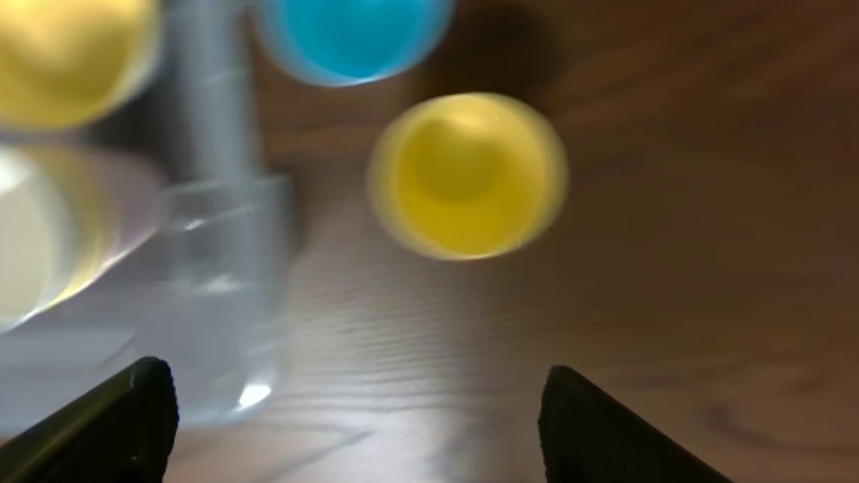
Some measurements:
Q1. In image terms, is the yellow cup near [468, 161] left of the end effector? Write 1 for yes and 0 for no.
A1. 0

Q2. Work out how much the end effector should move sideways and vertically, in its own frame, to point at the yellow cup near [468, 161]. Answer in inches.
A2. right: 2.1 in, down: 0.8 in

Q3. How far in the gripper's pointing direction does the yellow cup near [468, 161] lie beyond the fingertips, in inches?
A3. 6.9 in

